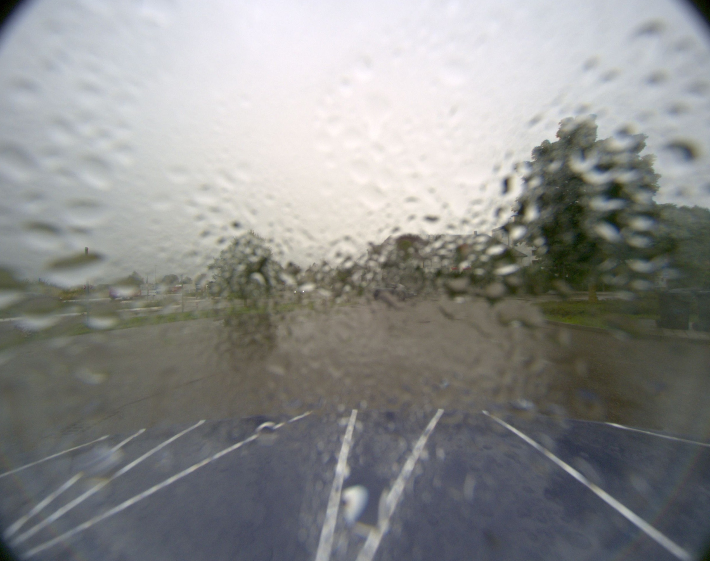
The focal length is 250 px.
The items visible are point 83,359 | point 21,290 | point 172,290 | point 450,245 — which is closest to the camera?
point 83,359

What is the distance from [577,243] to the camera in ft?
29.9

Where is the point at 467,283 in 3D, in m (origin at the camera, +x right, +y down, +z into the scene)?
(14.08, 0.42, 31.75)

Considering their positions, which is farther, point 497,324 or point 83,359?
point 497,324

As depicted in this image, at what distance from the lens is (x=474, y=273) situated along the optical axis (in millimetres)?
31580

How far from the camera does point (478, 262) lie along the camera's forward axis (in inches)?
1324

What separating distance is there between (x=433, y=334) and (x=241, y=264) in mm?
16034

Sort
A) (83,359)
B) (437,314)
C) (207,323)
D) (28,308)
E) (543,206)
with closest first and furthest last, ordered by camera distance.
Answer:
(83,359)
(543,206)
(207,323)
(437,314)
(28,308)

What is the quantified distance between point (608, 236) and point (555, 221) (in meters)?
1.73

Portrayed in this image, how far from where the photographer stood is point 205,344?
7017mm

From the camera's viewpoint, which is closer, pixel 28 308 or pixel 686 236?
pixel 686 236

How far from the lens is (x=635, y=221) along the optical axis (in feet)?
28.5

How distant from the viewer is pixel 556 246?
933 cm

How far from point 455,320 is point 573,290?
107 feet

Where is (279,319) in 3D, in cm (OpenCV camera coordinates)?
(-334, 173, 1125)

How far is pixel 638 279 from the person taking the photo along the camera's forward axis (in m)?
28.3

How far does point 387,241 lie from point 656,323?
5196 centimetres

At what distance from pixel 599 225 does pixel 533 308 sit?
366 cm

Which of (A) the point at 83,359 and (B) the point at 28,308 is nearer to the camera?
(A) the point at 83,359

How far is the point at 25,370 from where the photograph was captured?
5.11m

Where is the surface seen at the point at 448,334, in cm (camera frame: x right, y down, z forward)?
(277, 160, 756)

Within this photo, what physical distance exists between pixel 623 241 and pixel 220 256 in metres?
19.9

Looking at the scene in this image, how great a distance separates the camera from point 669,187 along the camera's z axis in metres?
7.05
